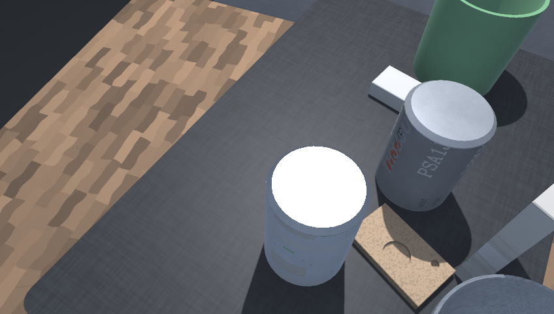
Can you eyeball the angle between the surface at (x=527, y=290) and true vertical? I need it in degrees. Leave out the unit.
6
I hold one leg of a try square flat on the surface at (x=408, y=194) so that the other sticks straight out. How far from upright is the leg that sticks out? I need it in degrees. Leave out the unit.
90
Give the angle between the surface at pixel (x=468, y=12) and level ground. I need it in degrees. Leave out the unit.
89
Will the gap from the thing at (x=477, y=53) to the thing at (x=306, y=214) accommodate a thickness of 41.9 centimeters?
no
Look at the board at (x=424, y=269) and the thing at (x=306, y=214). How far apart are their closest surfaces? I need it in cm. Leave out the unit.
0.5
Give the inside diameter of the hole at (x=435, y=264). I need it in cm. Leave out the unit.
0.8
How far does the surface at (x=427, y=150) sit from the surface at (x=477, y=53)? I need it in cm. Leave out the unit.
17.7
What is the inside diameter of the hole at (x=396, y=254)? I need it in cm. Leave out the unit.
2.5
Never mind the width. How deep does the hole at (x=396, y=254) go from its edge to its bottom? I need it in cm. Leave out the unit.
0.3
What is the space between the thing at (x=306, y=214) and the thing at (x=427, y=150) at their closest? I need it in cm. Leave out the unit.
6.1
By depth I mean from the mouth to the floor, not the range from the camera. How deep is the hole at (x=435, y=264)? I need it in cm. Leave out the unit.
0.3
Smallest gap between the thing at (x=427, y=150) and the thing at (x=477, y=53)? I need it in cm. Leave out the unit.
9.9
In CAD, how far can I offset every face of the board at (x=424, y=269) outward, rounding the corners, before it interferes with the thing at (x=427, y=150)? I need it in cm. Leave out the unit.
0.8
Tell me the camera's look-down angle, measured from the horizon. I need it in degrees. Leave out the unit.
54
